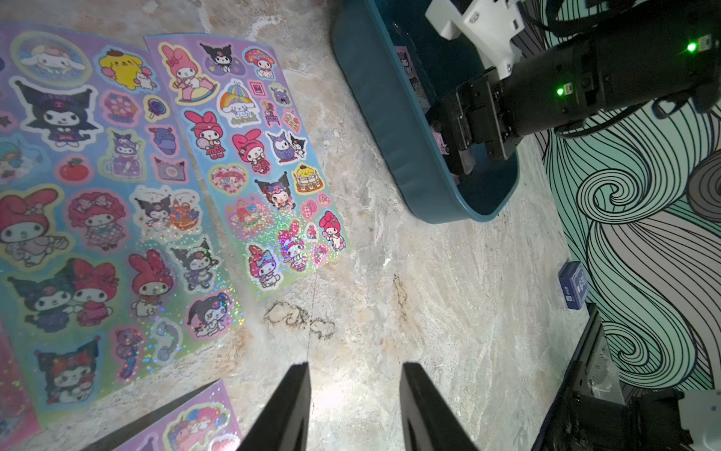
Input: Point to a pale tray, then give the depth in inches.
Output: I can't tell, because I don't see any pale tray.
Input: Camera-to-point (x=199, y=191) range? [inches] Tell me briefly.
Output: Roughly 6.3 inches.
Input: Locate the table and estimate the distance from the camera (inches).
Output: (x=429, y=292), 10.6 inches
